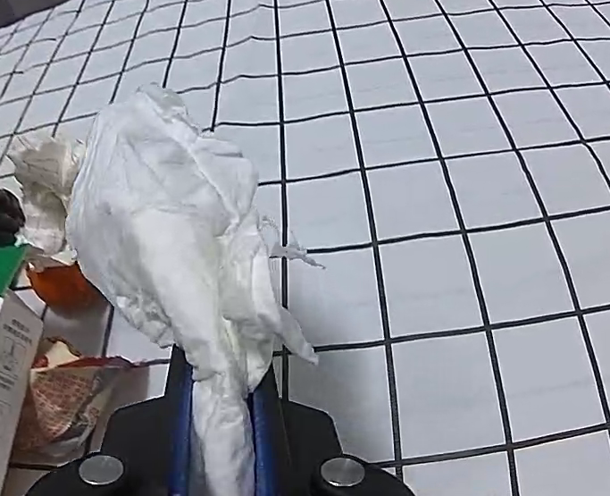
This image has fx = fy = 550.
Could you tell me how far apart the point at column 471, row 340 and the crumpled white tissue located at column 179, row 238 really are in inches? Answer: Approx. 5.1 inches.
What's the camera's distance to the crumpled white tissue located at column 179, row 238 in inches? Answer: Approx. 4.3 inches.
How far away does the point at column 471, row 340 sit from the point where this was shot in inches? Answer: Approx. 7.8 inches.
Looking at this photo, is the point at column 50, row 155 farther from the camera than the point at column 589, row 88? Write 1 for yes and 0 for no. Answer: 0
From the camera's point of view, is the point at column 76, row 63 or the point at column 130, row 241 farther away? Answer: The point at column 76, row 63.
